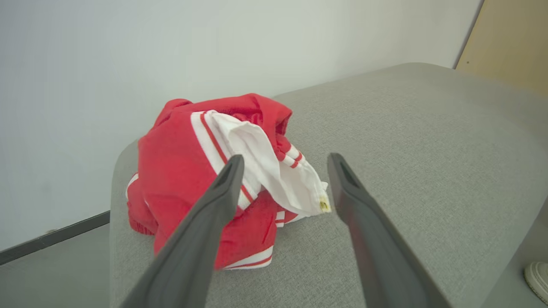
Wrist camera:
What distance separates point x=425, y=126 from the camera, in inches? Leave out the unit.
14

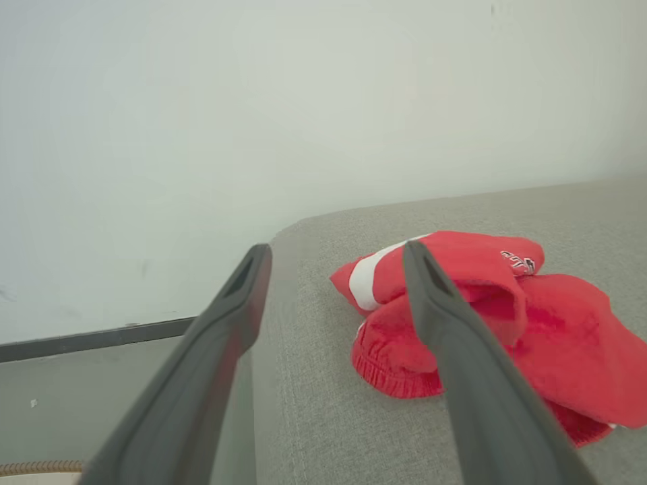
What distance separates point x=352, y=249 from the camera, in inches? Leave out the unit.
14

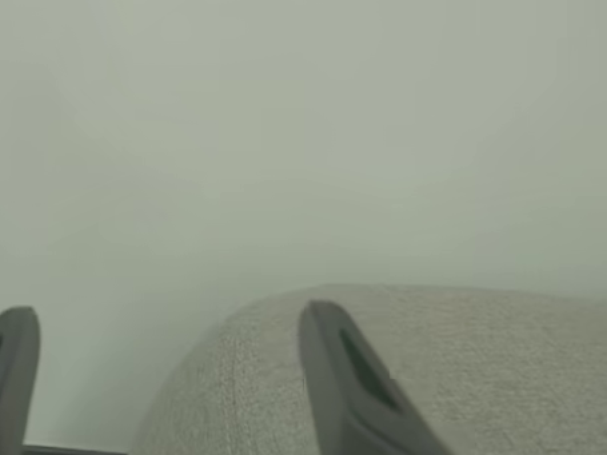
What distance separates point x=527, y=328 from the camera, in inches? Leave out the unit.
12

